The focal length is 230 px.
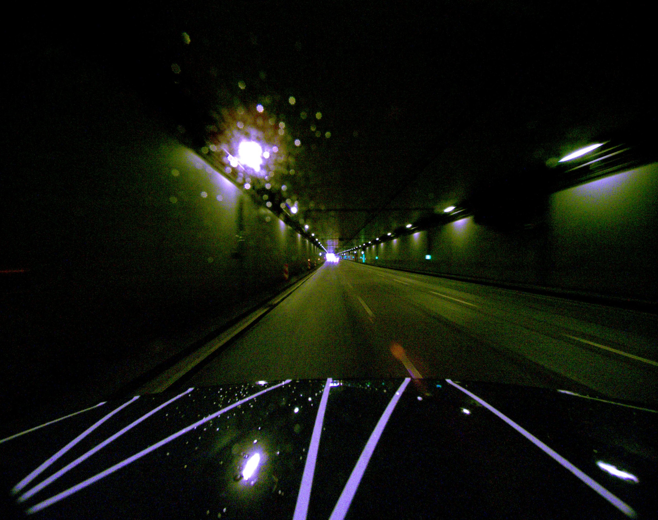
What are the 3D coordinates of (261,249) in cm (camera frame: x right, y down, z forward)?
(-335, -64, 1127)

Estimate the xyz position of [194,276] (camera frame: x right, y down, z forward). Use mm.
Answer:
(-3397, 352, 5764)

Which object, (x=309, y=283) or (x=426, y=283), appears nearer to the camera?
(x=426, y=283)

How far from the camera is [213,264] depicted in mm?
6667

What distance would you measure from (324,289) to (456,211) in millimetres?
11261

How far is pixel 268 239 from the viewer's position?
1255 centimetres

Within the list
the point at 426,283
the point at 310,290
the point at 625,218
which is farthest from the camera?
the point at 426,283

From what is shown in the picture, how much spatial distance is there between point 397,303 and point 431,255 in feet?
48.0

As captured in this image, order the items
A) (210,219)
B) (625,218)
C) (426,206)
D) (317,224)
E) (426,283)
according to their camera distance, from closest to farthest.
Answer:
1. (210,219)
2. (625,218)
3. (426,283)
4. (426,206)
5. (317,224)

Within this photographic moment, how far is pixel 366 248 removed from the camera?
6138cm

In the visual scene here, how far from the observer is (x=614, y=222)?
7.41 meters

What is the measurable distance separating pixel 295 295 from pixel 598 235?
11486mm

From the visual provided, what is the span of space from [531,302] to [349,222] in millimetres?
16354

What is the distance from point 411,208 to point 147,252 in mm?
15343

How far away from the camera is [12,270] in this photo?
2506 millimetres

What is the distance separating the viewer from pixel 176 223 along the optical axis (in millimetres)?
5159

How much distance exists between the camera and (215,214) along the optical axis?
6817mm

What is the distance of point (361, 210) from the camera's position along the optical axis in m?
16.8

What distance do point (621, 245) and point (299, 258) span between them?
67.7ft

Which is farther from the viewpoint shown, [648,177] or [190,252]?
[648,177]

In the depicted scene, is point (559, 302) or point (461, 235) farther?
point (461, 235)

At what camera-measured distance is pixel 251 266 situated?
32.4 ft

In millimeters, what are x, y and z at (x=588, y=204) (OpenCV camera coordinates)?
(9117, -2053, 8173)
